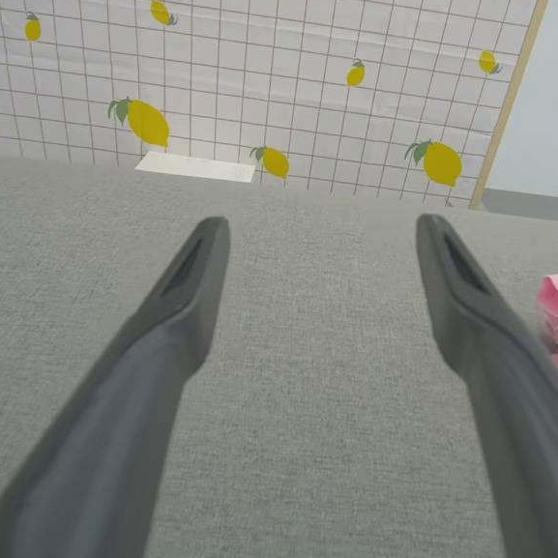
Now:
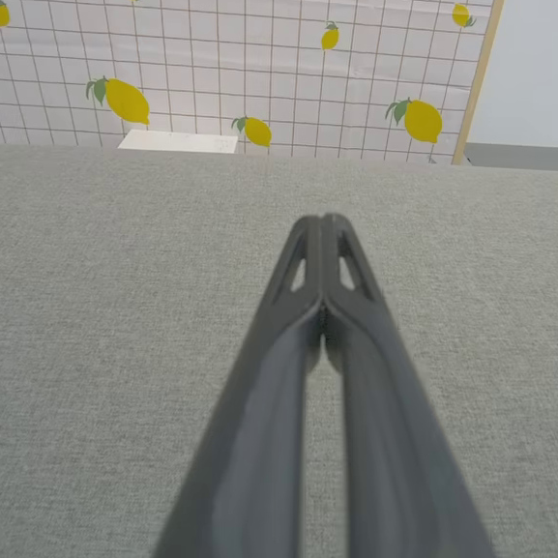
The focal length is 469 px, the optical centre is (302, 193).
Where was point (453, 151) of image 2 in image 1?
[470, 195]
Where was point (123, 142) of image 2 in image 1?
[140, 163]
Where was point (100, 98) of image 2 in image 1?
[121, 118]
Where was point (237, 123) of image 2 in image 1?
[256, 152]
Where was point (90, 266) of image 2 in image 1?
[115, 294]
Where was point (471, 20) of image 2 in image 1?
[497, 67]
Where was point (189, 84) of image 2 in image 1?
[211, 111]
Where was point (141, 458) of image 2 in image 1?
[167, 518]
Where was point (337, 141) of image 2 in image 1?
[355, 178]
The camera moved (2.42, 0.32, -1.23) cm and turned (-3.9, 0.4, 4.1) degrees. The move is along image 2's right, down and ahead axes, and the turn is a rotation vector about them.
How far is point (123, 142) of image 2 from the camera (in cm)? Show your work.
Same point in image 1: (140, 163)
Lens distortion: small
With the camera's turn undone = (140, 163) rotated by (3.9, -0.4, -4.1) degrees = (132, 143)
Disparity in x = 132 - 123 = 9 px, too small to triangulate
Estimated depth ≈ 93.4 cm
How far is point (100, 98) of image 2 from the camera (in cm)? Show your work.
Same point in image 1: (121, 118)
Lens distortion: small
With the camera's turn undone = (121, 118) rotated by (3.9, -0.4, -4.1) degrees = (109, 98)
Disparity in x = 109 - 100 = 9 px, too small to triangulate
Estimated depth ≈ 91.3 cm
